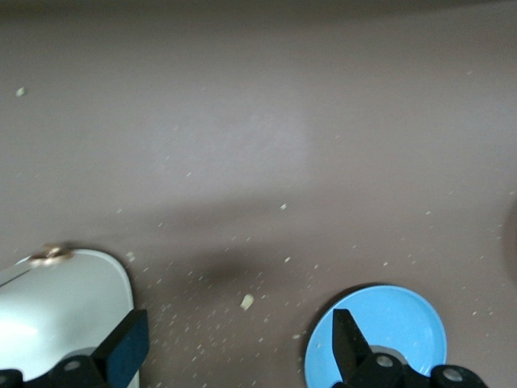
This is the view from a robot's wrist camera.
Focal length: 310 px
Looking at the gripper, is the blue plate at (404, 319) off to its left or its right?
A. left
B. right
B

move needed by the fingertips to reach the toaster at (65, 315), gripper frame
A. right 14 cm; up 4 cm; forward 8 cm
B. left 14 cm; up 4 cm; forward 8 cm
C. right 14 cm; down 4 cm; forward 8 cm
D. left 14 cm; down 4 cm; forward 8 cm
D

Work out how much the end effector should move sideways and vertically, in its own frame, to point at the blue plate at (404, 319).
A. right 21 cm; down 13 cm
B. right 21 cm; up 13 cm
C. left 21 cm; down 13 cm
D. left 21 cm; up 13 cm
A

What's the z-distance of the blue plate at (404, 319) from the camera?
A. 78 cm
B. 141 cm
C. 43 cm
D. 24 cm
C

